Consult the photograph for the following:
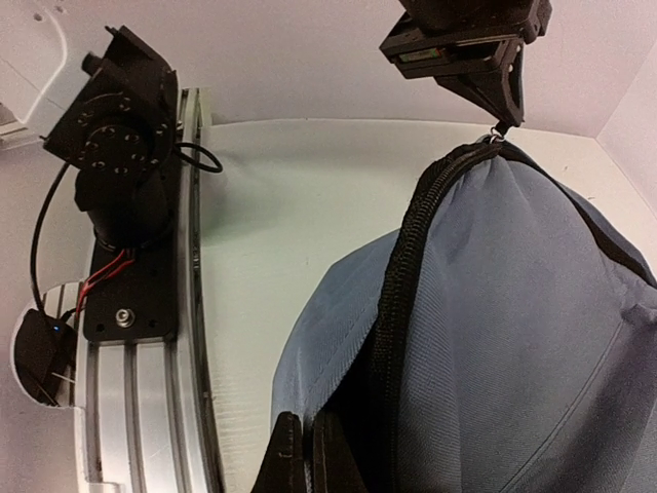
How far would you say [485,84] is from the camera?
179 millimetres

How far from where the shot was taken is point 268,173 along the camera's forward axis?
1.125 ft

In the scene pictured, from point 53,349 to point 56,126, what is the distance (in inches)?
6.44

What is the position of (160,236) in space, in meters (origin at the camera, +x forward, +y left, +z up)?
(0.256, 0.124, 0.008)

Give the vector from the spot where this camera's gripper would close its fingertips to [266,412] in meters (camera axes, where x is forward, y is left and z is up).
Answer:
(0.119, 0.038, -0.057)

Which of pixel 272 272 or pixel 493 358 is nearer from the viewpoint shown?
pixel 493 358

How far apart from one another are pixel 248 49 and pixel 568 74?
0.49 meters

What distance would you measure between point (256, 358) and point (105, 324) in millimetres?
110

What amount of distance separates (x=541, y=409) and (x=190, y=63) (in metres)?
0.46

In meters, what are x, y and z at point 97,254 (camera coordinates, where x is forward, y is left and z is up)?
(0.239, 0.175, -0.005)

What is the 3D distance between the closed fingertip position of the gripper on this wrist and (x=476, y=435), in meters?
0.14

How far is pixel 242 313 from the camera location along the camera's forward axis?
0.830ft

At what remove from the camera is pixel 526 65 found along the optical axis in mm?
409

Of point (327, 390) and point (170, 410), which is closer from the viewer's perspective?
point (327, 390)

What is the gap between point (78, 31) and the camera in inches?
5.02

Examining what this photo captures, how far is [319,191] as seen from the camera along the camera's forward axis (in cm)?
33.6

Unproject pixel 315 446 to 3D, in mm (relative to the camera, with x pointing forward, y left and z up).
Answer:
(73, 1, -46)

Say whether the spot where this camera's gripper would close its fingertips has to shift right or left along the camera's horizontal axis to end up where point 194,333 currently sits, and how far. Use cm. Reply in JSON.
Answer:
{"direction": "left", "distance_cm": 9.1}

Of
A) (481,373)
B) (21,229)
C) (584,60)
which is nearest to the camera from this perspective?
(481,373)

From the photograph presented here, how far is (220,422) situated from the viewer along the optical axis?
20.5 cm

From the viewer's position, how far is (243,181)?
0.33 metres

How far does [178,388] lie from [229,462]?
5.8 centimetres

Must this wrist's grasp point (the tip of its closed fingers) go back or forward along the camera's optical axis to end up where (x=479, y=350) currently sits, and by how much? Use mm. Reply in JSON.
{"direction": "forward", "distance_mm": 104}

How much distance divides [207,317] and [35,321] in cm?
14.6

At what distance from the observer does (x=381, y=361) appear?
0.348ft

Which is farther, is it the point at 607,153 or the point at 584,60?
the point at 607,153

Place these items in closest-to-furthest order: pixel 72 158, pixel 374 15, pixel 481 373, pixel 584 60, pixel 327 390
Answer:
pixel 327 390 → pixel 72 158 → pixel 481 373 → pixel 374 15 → pixel 584 60
